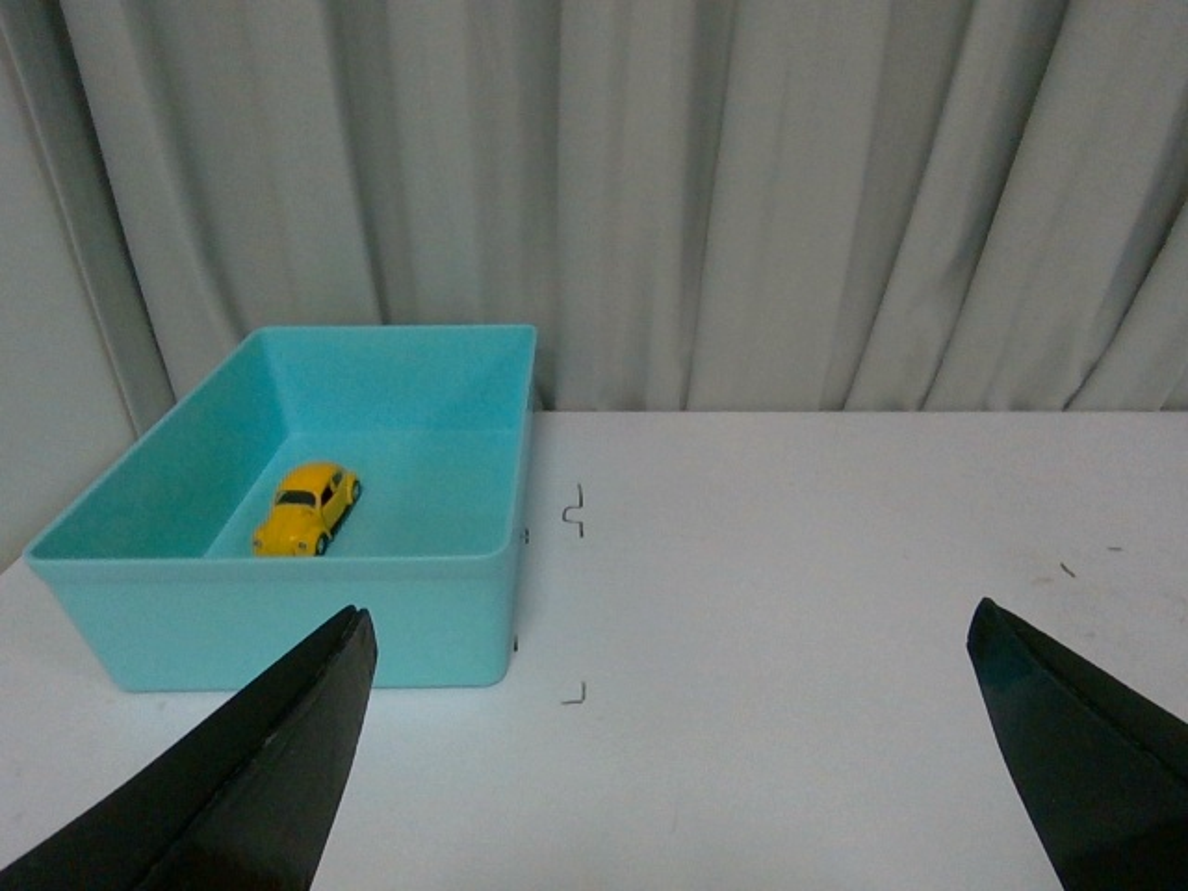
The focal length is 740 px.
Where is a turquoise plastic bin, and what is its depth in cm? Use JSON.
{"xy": [435, 427], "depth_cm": 63.8}
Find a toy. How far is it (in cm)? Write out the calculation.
Location: (320, 492)
Opposite edges: (275, 494), (334, 532)
Span in the image = sqrt((334 - 275)^2 + (532 - 494)^2) = 70 px
Real span: about 4.6 cm
Depth = focal length * real span / span in the image = 740 * 4.6 / 70 = 48.6 cm
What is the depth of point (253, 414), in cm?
58.5
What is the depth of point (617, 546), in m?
0.53
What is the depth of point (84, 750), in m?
0.38
